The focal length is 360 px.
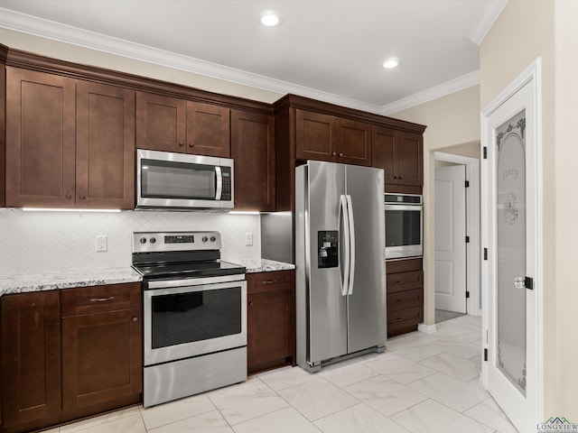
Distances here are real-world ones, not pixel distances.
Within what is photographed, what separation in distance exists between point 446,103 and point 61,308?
4.23 m

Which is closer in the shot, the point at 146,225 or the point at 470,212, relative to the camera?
the point at 146,225

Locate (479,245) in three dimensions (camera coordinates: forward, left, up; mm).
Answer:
(5230, -2793, -431)

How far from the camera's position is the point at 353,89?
424 cm

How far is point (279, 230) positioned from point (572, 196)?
2.30 metres

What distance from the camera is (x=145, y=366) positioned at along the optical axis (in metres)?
2.55

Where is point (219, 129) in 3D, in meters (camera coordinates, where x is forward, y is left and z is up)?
(3.24, 0.63, 0.79)

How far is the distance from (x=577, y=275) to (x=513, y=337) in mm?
735

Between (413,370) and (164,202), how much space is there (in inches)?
103

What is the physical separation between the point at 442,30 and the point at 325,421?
3117 mm

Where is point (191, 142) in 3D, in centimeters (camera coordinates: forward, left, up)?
(309, 84, 64)

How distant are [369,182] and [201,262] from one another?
1.80 metres

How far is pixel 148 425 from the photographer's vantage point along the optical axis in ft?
7.70

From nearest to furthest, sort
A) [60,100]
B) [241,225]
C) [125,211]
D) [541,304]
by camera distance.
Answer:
[541,304] < [60,100] < [125,211] < [241,225]

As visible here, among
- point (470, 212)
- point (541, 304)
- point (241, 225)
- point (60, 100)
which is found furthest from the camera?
point (470, 212)

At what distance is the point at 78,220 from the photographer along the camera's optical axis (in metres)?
2.90

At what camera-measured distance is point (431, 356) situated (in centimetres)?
352

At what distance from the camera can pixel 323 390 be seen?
9.31 feet

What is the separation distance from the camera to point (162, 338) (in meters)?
2.61

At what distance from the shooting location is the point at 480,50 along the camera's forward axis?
301 centimetres

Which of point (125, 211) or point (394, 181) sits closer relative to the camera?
point (125, 211)

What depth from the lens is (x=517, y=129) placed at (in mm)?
2287

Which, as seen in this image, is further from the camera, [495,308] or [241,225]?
[241,225]
